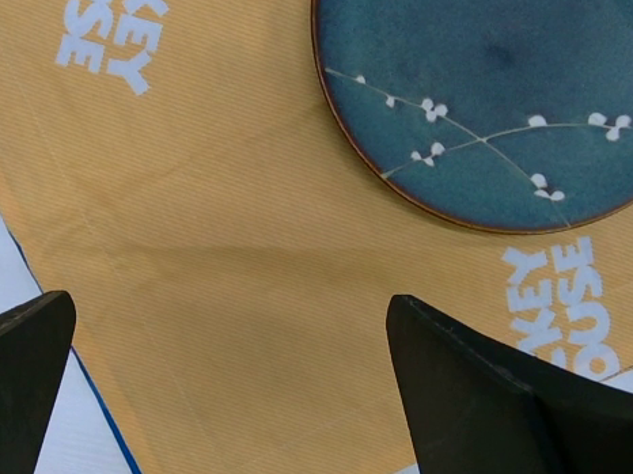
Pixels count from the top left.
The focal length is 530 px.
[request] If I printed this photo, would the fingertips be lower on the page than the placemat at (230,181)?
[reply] yes
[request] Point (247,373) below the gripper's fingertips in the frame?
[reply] yes
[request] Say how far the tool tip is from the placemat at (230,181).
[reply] 14.8 centimetres
